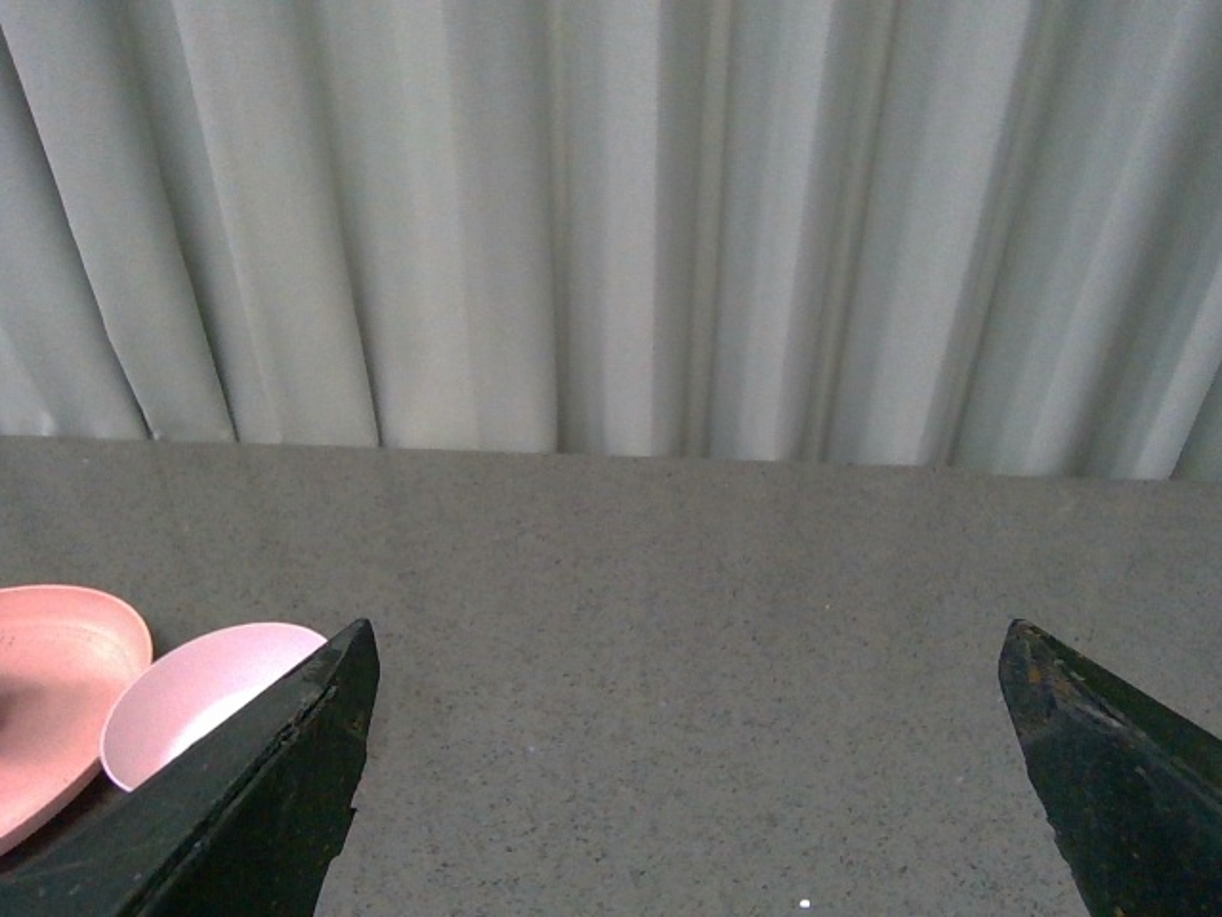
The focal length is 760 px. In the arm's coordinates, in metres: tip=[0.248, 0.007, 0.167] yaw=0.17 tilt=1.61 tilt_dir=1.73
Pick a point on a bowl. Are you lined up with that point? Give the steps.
Bowl: at (189, 700)
Where the gripper would land if lowered straight down: below the image
Gap right in the image ~ -0.258 m
Gap up in the image ~ 0.248 m
Image right, in the arm's axes = (cos(yaw), sin(yaw)) = (cos(0.17), sin(0.17)) = (0.986, 0.169)
Image up, in the arm's axes = (-sin(yaw), cos(yaw)) = (-0.169, 0.986)
Move = gap right * image right + gap up * image up = -0.258 * (0.986, 0.169) + 0.248 * (-0.169, 0.986) = (-0.296, 0.201) m
New position = tip + move = (0.248, 0.007) + (-0.296, 0.201) = (-0.048, 0.208) m
Length of the move = sqrt((-0.296)**2 + 0.201**2) = 0.358 m
Lined up (within 0.02 m)? 0.358 >= 0.02, so no
